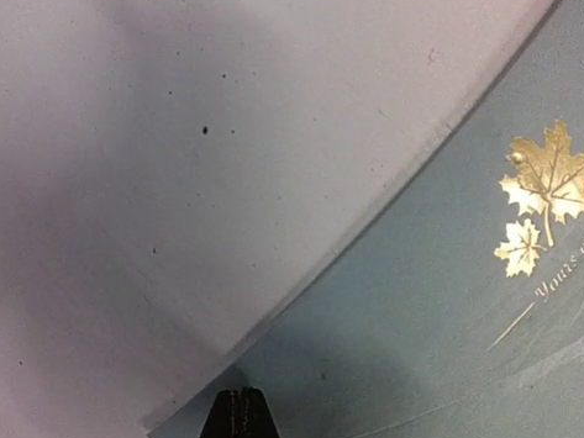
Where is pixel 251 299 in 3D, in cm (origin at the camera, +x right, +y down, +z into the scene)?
(-0.9, 1.8, 9.3)

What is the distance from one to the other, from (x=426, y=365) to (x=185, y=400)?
0.198 ft

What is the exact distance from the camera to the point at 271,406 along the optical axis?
9.6cm

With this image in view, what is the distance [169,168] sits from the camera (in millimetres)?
92

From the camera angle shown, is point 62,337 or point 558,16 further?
point 62,337

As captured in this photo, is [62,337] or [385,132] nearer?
[385,132]

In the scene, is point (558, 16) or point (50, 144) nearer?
point (558, 16)

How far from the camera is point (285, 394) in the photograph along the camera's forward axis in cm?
9.5

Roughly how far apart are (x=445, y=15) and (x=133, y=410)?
0.412 ft

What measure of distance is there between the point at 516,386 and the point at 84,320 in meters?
0.112

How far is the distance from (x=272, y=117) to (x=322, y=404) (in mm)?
67

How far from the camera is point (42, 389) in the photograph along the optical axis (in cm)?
11.0

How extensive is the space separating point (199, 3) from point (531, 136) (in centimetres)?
7.8

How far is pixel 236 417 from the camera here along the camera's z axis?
3.15 inches

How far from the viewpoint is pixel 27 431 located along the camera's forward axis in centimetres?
11.5

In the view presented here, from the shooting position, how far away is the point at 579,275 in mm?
80

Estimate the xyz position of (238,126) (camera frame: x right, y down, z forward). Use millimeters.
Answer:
(-11, -20, 88)

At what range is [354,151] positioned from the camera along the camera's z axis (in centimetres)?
8.5

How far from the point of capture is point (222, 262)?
0.093 meters

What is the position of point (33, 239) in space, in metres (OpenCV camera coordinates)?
(-0.071, 0.007, 0.101)
